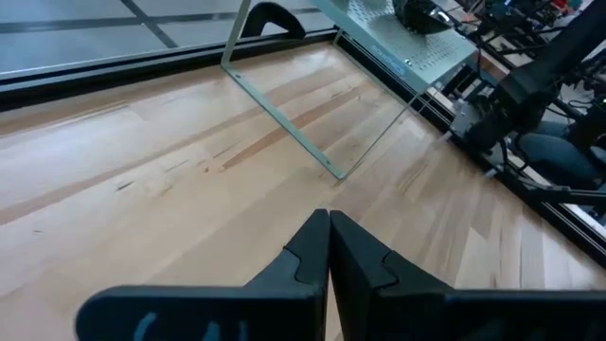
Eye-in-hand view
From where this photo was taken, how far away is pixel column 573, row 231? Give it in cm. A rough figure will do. Looks like 55 cm.
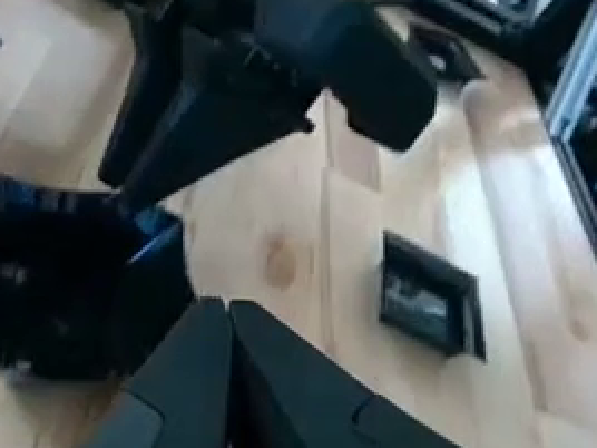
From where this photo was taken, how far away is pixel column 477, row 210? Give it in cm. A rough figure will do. Looks like 52 cm.
